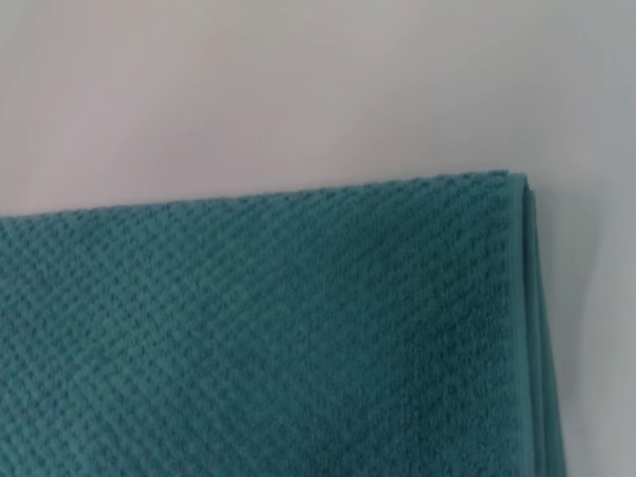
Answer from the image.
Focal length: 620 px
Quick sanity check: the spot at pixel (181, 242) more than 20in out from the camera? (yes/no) No
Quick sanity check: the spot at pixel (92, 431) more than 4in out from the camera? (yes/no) Yes
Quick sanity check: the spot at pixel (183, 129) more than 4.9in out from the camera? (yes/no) Yes
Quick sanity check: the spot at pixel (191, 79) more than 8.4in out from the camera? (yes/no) Yes
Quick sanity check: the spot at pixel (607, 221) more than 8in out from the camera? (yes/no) Yes
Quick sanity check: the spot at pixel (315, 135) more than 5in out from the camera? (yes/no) Yes
